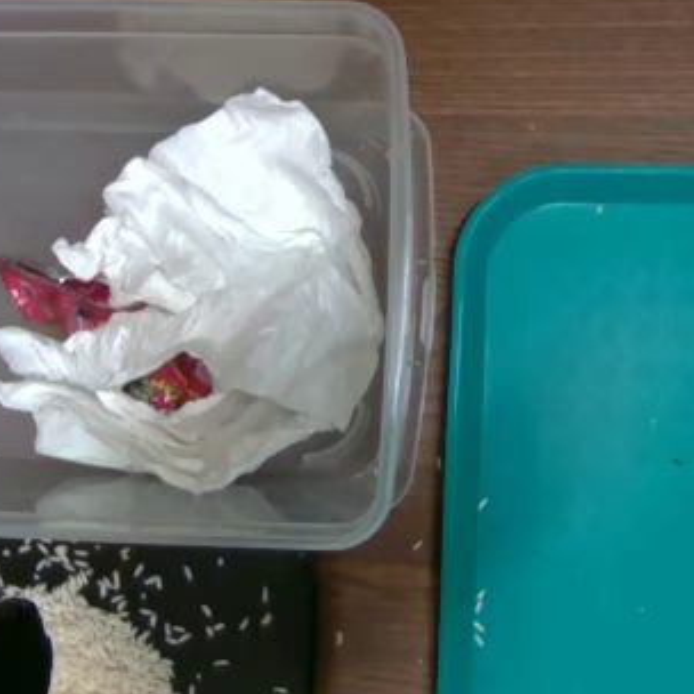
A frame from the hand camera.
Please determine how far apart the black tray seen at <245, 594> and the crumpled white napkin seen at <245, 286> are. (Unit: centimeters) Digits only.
14.3
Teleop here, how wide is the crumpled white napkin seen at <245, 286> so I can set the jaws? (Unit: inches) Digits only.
6.3
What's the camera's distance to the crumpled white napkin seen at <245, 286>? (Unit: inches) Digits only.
12.6
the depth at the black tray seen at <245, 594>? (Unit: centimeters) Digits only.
34.7
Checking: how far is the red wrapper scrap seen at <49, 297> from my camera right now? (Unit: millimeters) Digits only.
316
